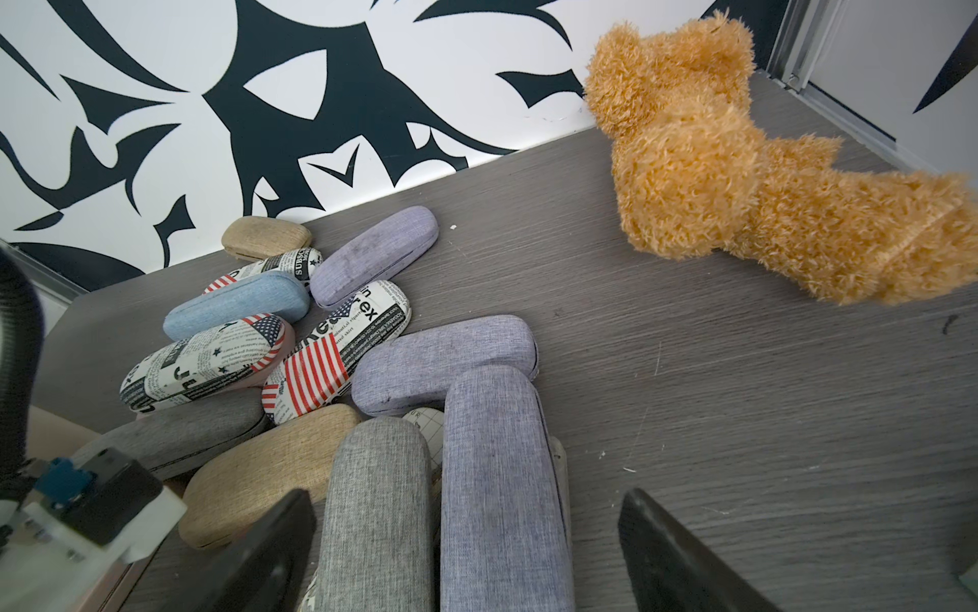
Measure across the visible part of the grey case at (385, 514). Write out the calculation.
Physical size ≈ 5.8 cm
Endpoints: (324, 514), (431, 514)
Size in pixels = 431 - 324 = 107 px
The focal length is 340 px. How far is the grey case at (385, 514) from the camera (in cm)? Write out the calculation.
Depth = focal length · physical size / size in pixels = 340 · 5.8 / 107 = 18.4 cm
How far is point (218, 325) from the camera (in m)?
0.37
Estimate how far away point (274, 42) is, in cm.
39.9
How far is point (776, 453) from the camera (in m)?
0.21
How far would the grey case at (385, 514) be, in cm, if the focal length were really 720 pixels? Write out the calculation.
Depth = focal length · physical size / size in pixels = 720 · 5.8 / 107 = 39.0 cm
